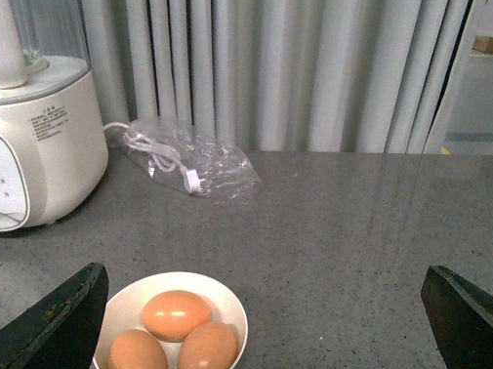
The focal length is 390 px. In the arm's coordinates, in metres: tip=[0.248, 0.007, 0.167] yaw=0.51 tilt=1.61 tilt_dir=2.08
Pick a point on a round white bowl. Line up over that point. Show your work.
Round white bowl: pixel (236, 316)
Where the gripper would land: below the image
Gap right in the image ~ -0.005 m
Gap up in the image ~ 0.152 m
Image right, in the arm's axes = (cos(yaw), sin(yaw)) = (cos(0.51), sin(0.51)) = (0.873, 0.488)
Image up, in the arm's axes = (-sin(yaw), cos(yaw)) = (-0.488, 0.873)
Move = gap right * image right + gap up * image up = -0.005 * (0.873, 0.488) + 0.152 * (-0.488, 0.873) = (-0.079, 0.130) m
Goal = tip + move = (0.248, 0.007) + (-0.079, 0.130) = (0.169, 0.137) m
Distance to move = sqrt((-0.079)**2 + 0.130**2) = 0.152 m
Lined up before moving (within 0.02 m)? 0.152 >= 0.02, so no
